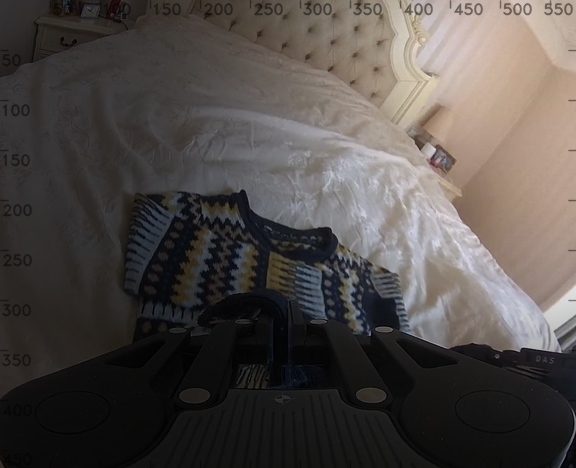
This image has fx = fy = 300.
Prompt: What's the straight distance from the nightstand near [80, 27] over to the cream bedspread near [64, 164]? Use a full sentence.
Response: A straight line from the nightstand near [80, 27] to the cream bedspread near [64, 164] would be 135.7 cm long.

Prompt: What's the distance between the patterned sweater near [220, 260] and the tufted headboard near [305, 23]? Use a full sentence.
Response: The straight-line distance between the patterned sweater near [220, 260] and the tufted headboard near [305, 23] is 162.1 cm.

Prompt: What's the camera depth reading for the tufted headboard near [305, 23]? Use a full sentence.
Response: The scene depth at the tufted headboard near [305, 23] is 140.5 cm.

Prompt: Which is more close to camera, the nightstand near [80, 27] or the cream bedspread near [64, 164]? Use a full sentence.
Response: Weighing the nightstand near [80, 27] against the cream bedspread near [64, 164] for camera distance, the nearer is the cream bedspread.

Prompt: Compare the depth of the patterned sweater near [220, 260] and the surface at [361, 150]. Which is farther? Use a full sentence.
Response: When the patterned sweater near [220, 260] and the surface at [361, 150] are compared by camera distance, the farther is the surface at [361, 150].

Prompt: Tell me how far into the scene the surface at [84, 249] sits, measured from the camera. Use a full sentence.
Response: The distance between the lens and the surface at [84, 249] is 28.2 cm.

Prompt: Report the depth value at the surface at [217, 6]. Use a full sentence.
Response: Measured from the camera, the surface at [217, 6] is 128.1 cm away.

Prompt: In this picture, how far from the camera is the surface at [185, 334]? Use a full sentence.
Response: From the look of it, the surface at [185, 334] is 8.9 cm from the camera.

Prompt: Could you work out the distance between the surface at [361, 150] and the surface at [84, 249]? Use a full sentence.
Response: The surface at [361, 150] and the surface at [84, 249] are 97.9 cm apart.

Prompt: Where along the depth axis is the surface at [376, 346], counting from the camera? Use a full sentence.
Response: The surface at [376, 346] lies at roughly 8.6 cm from the camera.

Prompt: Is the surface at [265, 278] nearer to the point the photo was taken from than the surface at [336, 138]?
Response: yes

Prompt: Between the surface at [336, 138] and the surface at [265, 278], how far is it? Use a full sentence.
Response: The distance of the surface at [265, 278] from the surface at [336, 138] is about 74.6 cm.

